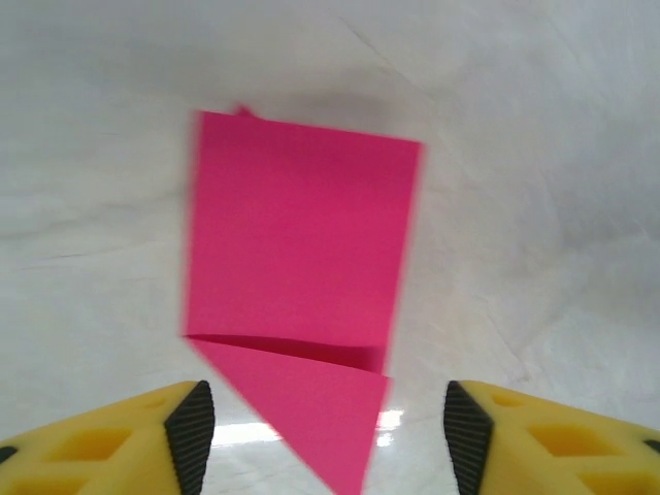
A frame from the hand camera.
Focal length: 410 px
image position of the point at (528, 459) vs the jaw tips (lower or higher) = Lower
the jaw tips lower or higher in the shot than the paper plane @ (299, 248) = Lower
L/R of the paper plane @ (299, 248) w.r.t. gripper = Left
